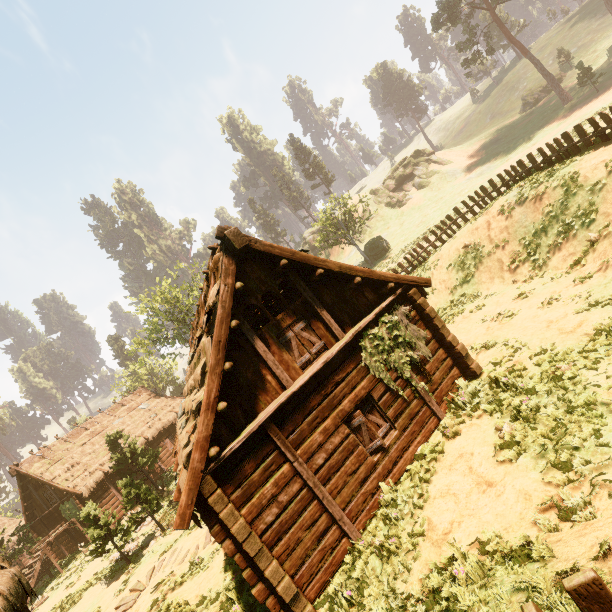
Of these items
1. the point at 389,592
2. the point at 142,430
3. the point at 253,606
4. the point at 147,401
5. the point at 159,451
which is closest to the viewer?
the point at 389,592

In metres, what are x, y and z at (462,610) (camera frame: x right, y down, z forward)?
(1.91, 3.72, 3.94)

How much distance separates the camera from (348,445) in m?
8.11

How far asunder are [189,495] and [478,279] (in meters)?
16.4

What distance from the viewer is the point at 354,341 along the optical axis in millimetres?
9025

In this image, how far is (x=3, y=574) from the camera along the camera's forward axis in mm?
5124

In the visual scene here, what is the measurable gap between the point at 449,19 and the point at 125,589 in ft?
200

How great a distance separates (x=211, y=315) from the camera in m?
8.57

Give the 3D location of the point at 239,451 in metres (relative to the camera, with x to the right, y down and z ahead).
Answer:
(-1.49, 3.24, 7.13)

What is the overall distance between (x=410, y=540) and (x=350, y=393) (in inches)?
130

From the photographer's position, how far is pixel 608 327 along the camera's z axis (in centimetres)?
804

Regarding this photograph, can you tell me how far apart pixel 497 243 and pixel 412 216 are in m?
32.5

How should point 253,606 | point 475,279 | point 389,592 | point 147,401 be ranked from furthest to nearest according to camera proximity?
1. point 147,401
2. point 475,279
3. point 253,606
4. point 389,592

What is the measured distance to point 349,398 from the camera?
333 inches

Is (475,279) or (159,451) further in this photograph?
(159,451)

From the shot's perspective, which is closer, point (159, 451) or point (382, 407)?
point (382, 407)

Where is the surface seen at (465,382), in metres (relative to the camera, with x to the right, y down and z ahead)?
(4.71, 2.26, 9.52)

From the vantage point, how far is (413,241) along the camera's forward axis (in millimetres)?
37732

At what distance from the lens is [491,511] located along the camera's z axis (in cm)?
594

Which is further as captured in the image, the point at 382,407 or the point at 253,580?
the point at 382,407

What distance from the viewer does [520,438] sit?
22.4 feet

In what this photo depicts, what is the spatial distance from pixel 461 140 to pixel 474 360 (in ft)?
239

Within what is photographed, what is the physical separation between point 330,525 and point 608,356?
740 centimetres
